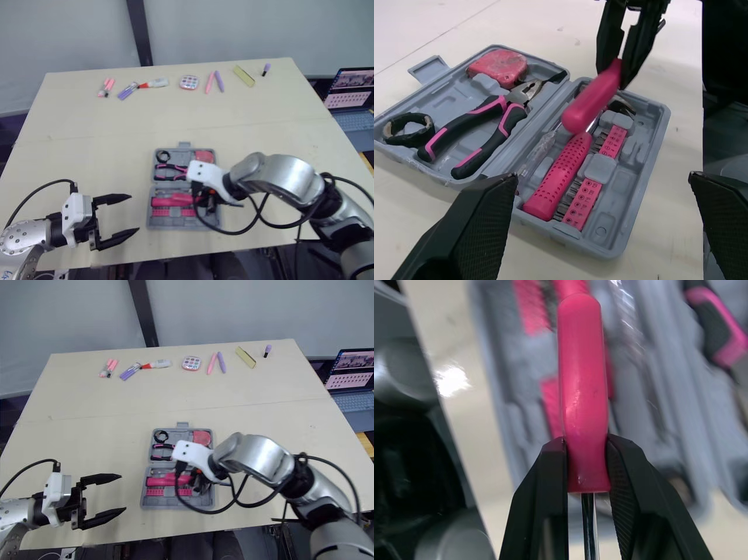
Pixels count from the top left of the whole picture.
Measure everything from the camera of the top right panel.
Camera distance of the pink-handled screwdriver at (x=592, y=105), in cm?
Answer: 19.1 centimeters
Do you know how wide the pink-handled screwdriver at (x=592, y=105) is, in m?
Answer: 0.022 meters
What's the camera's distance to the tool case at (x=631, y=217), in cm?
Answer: 19.7 centimeters
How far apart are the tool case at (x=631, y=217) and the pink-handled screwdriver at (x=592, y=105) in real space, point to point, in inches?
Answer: 3.5 inches
